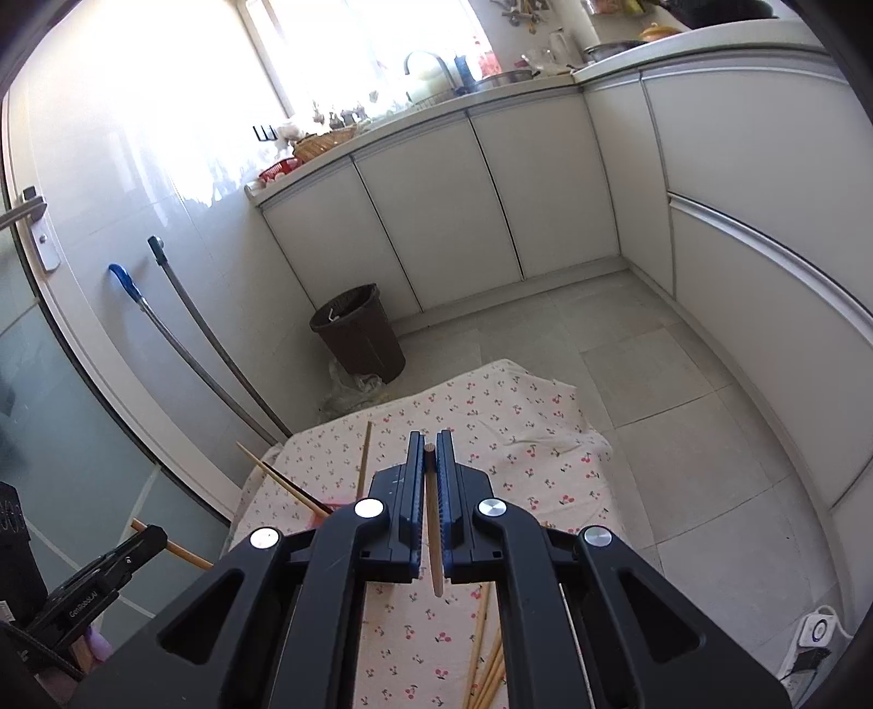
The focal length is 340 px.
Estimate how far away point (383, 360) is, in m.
1.112
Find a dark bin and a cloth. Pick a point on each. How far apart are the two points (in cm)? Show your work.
Dark bin: pixel (353, 326), depth ≈ 100.4 cm
Cloth: pixel (519, 427), depth ≈ 45.9 cm
Gap in the image plane ≈ 41.2 cm
Depth gap = 100.4 - 45.9 = 54.5 cm
Total distance = sqrt(gap in the image plane^2 + depth gap^2) = sqrt(41.2^2 + 54.5^2) = 68.3 cm
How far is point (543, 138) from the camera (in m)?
0.868
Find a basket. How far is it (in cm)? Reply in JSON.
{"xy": [310, 146], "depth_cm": 99.3}
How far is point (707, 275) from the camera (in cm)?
56.5
